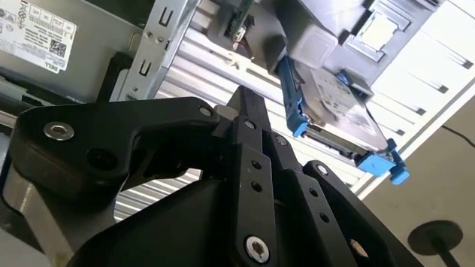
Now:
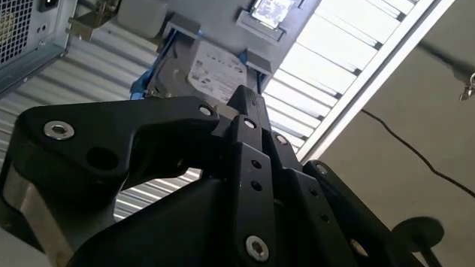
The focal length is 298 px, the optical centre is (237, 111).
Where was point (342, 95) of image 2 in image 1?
[425, 111]
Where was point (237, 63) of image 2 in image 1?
[341, 84]
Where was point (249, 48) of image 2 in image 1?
[349, 69]
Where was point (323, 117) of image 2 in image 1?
[403, 132]
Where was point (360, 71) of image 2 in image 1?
[446, 89]
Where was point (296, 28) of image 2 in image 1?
[396, 50]
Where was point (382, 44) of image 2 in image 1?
[472, 64]
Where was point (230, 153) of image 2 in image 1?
on the gripper
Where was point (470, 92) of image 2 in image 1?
out of view
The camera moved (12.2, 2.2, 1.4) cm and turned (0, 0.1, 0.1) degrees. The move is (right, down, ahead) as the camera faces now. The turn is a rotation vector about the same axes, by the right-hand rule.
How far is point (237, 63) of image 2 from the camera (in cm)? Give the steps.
In image 1: (341, 84)
Lens distortion: small
With the camera's turn undone = (341, 84) rotated by (0, -0.1, -0.1) degrees = (340, 84)
Parallax in x = 340 − 237 = 103 px
Pixels from centre = 340 − 237 = 103 px
Depth = (focal length × move right − pixels from centre × move ahead) / parallax = (298 × 12.2 − 103 × 1.4) / 103 = (3635.6 − 144.2) / 103 = 3491.4 / 103 = 33.9 cm
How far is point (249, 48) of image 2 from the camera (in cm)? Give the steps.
In image 1: (349, 69)
Lens distortion: small
With the camera's turn undone = (349, 69) rotated by (0, -0.1, -0.1) degrees = (348, 69)
Parallax in x = 348 − 249 = 99 px
Pixels from centre = 348 − 237 = 111 px
Depth = (focal length × move right − pixels from centre × move ahead) / parallax = (298 × 12.2 − 111 × 1.4) / 99 = (3635.6 − 155.4) / 99 = 3480.2 / 99 = 35.2 cm
